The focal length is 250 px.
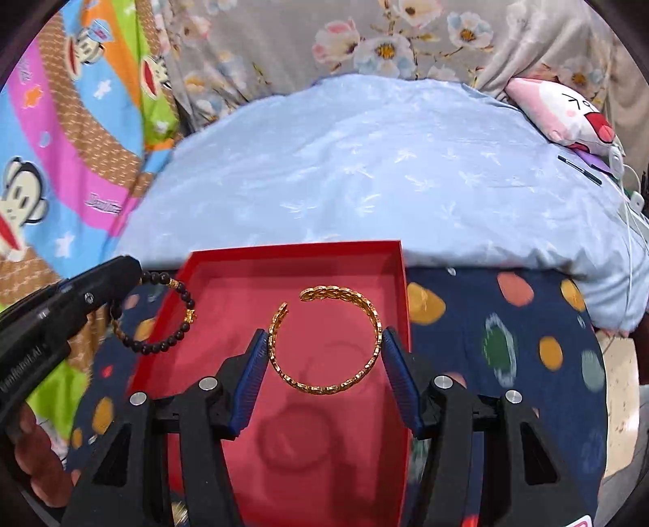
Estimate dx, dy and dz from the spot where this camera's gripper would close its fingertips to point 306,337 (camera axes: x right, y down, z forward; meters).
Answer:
(-0.020, 0.024, 0.102)

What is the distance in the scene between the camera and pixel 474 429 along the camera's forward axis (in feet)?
0.197

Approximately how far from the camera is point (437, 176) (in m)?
0.317

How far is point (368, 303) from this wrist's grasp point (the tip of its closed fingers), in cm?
2.9

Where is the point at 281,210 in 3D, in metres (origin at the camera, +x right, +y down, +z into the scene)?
(-0.057, -0.080, 0.313)

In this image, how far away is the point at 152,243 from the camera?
32.9cm

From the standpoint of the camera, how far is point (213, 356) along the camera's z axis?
231 mm

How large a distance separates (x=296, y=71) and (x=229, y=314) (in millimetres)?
900

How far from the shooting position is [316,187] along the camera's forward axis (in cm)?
33.2

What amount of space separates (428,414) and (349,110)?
2.292 feet

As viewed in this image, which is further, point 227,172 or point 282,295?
point 227,172

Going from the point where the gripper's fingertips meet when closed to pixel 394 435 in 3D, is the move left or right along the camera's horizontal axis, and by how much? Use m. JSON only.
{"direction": "right", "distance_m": 0.052}

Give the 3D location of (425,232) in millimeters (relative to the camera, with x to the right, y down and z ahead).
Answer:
(105, -43, 250)

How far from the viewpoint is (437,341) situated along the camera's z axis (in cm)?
20.2

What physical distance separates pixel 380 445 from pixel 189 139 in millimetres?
920

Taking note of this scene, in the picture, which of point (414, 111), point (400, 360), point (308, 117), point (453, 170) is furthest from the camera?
point (308, 117)

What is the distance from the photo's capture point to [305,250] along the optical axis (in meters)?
0.248

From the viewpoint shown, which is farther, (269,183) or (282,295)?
(269,183)

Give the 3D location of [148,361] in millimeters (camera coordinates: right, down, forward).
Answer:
(-176, 88, 194)

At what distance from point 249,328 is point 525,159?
21.76 inches

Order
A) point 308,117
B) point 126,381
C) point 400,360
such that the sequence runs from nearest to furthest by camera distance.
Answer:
1. point 400,360
2. point 126,381
3. point 308,117

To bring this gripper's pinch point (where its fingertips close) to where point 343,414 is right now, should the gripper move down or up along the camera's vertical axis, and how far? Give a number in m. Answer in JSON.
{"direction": "down", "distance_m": 0.077}

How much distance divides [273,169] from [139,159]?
0.424 meters

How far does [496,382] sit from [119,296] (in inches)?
10.83

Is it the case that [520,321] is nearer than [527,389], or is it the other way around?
[527,389]

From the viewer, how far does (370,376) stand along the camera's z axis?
0.644 ft

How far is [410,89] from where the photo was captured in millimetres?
628
